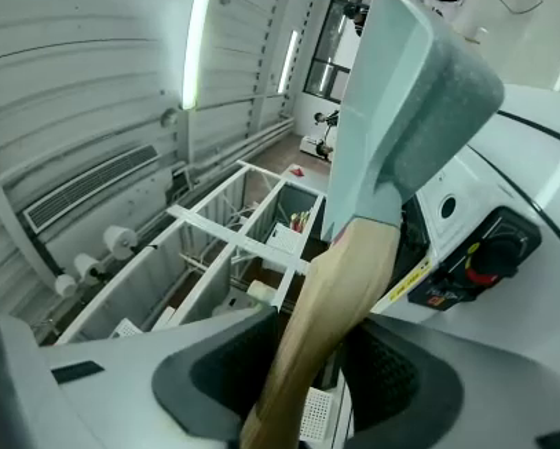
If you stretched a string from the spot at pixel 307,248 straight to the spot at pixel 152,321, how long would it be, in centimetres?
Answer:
Roughly 156.6 cm.
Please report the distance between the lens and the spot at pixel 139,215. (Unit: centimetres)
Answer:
Roughly 184.8 cm.
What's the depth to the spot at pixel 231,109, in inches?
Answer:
Roughly 116.6 in.
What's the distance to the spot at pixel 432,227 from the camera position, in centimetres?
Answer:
Roughly 17.4 cm.
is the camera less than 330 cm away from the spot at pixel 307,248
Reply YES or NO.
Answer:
YES.
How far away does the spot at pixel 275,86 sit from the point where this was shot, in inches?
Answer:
Roughly 142.8 in.
